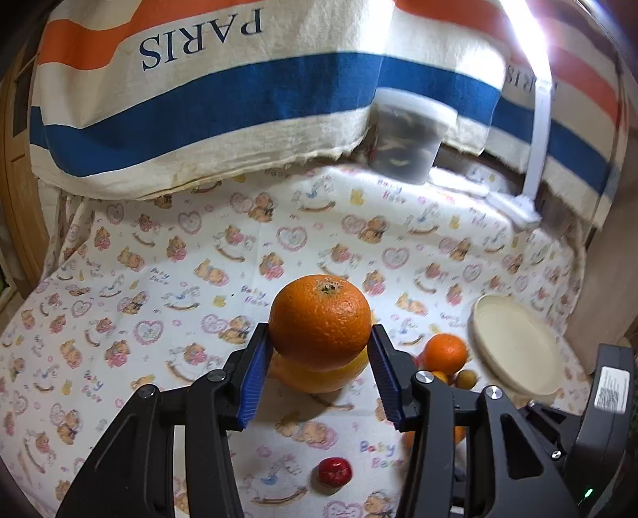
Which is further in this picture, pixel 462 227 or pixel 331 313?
pixel 462 227

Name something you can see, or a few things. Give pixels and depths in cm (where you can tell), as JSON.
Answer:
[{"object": "big yellow fruit", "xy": [319, 379], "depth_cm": 14.8}, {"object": "lidded clear tub", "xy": [411, 139]}, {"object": "white lamp stand", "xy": [539, 131]}]

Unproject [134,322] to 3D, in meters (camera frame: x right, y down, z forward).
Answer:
(-0.197, 0.067, 0.202)

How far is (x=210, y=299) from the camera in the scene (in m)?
0.258

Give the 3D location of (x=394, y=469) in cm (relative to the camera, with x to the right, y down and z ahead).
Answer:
(6.1, 16.7, 13.4)

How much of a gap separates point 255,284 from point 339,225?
0.123 metres

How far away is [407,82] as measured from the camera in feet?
0.827

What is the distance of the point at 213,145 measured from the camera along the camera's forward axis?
19.5 cm

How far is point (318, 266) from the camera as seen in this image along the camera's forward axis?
0.304m

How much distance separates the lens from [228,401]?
6.6 cm

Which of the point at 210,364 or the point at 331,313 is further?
the point at 210,364

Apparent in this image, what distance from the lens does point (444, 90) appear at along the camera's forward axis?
9.42 inches

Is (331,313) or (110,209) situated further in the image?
(110,209)

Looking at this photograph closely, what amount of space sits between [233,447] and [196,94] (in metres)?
0.298

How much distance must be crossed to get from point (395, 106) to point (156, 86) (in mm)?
245

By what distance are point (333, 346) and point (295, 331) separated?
0.66 inches

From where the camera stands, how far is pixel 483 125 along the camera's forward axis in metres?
0.240

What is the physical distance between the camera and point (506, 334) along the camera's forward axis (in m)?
0.276
